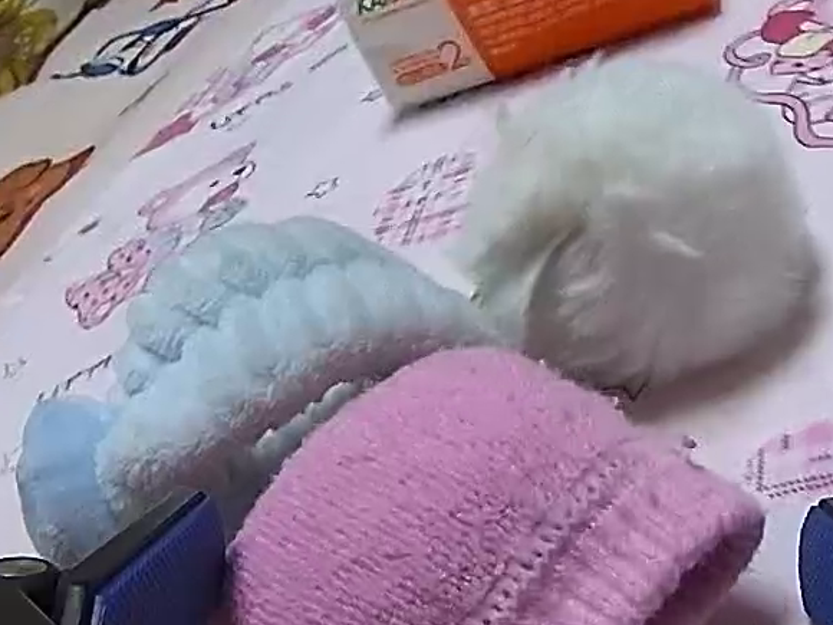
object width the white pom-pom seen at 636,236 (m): 0.06
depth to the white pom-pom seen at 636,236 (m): 0.17
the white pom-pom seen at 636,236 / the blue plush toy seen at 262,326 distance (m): 0.06
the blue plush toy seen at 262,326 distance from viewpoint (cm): 16
